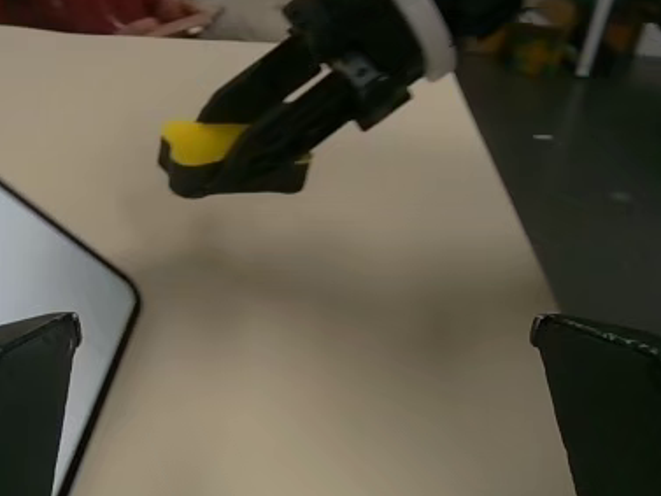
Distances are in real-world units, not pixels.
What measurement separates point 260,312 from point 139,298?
0.191 ft

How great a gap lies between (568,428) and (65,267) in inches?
9.45

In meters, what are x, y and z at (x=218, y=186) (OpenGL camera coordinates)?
(-0.049, 0.026, -0.299)

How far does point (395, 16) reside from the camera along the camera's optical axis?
264 millimetres

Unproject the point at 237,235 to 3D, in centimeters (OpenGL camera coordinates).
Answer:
(-5.1, 0.6, -37.8)

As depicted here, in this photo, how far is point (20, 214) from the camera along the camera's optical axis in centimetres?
28.3

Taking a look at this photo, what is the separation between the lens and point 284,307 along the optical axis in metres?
0.332

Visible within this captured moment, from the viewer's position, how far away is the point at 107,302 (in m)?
0.297

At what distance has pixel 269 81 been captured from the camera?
1.000 feet

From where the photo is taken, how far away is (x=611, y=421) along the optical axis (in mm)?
85

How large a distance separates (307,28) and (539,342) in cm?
19.4

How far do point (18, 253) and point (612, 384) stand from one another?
24.6 cm

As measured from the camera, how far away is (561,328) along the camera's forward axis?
0.103m

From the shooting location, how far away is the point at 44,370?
8.5 cm

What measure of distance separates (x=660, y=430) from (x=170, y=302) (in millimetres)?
275

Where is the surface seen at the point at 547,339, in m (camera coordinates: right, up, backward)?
(0.033, -0.014, -0.108)

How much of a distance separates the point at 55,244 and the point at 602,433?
255 mm

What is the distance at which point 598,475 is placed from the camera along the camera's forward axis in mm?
89
